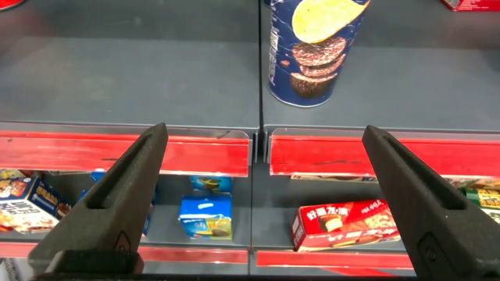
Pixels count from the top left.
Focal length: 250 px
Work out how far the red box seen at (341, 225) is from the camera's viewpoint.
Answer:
19.4in
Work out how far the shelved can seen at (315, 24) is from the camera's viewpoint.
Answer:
7.8in
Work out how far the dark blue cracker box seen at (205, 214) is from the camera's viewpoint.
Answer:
18.7in
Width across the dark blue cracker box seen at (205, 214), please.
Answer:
3.8in
